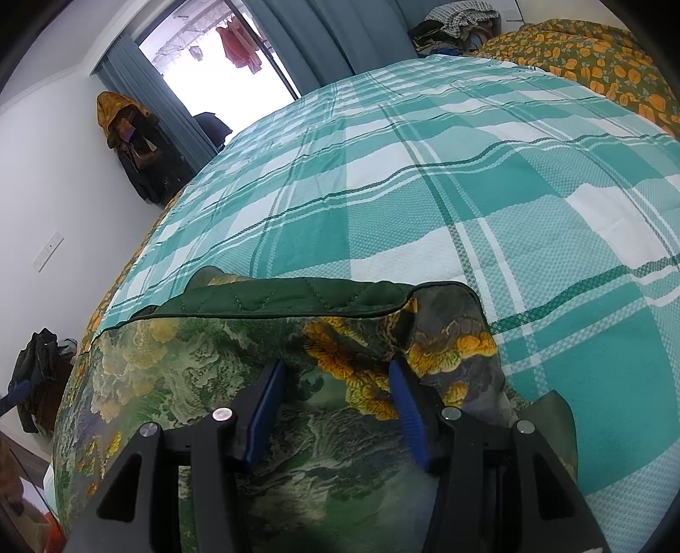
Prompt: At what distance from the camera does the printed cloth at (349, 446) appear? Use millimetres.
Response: around 97 millimetres

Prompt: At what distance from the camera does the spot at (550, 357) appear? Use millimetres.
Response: around 90 millimetres

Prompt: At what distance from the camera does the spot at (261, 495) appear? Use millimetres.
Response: around 86 millimetres

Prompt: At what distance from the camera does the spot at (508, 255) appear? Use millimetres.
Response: around 131 millimetres

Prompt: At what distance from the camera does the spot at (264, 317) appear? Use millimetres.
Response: around 123 millimetres

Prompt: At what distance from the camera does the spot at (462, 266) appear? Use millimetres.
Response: around 145 millimetres

